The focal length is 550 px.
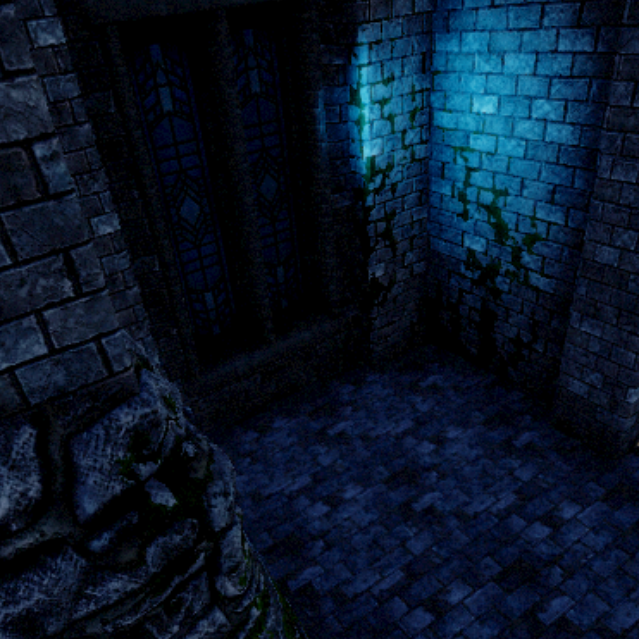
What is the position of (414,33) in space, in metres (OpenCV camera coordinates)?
(0.97, -2.97, 6.18)

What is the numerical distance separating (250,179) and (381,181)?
5.40 ft

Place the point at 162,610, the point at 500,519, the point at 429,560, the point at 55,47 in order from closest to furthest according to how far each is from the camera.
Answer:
the point at 162,610 → the point at 55,47 → the point at 429,560 → the point at 500,519

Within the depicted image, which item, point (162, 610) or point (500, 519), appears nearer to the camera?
point (162, 610)

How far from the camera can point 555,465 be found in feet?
19.3

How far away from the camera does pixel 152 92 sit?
5433 millimetres

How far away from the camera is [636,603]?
4482mm

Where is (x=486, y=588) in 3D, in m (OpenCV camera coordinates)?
(1.44, 2.35, 4.68)

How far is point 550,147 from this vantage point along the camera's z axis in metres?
5.72

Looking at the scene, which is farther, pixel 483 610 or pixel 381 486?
pixel 381 486

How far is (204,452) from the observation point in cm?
258

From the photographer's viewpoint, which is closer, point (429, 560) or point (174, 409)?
point (174, 409)

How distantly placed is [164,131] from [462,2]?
3313 mm

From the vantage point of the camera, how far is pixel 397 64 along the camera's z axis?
20.3ft

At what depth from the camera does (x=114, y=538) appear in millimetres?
2222

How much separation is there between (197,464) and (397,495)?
3.66 meters

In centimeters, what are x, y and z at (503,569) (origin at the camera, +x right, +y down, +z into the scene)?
(163, 225, 484)

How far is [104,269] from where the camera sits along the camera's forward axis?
5079 mm

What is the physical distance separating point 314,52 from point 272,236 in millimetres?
2015

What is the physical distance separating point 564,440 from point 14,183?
6.05 metres

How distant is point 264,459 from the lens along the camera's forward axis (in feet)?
20.7

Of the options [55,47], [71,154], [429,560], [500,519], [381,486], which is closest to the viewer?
[55,47]

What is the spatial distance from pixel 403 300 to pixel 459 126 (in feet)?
7.31
